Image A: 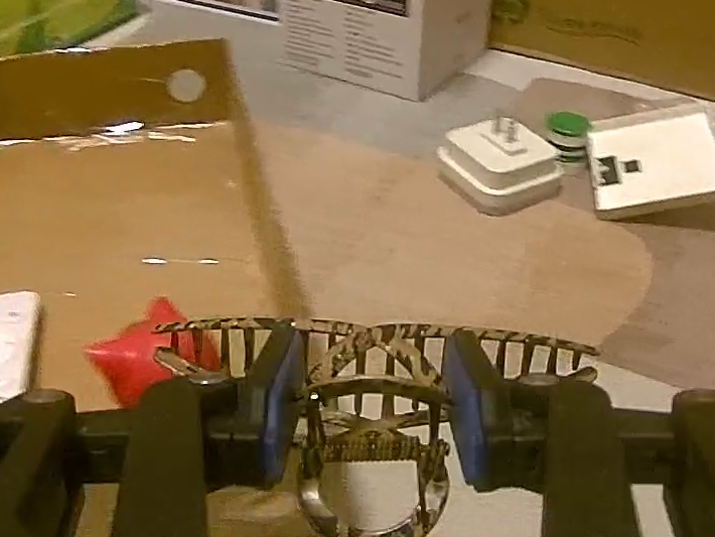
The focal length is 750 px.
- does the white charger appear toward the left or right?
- Right.
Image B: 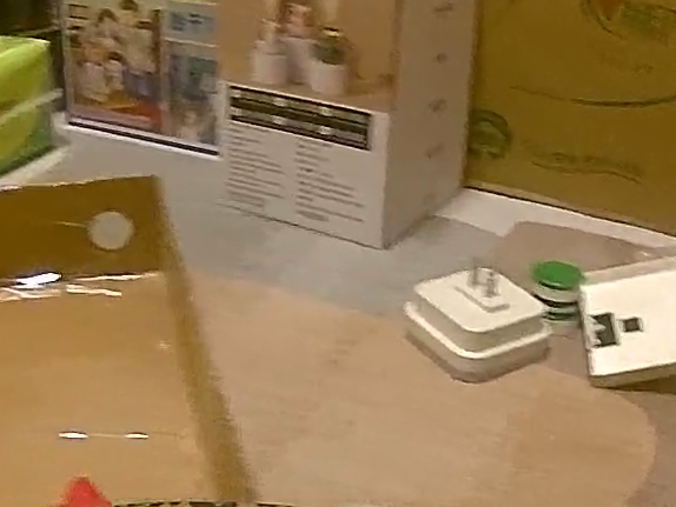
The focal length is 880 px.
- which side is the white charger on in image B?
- Right.
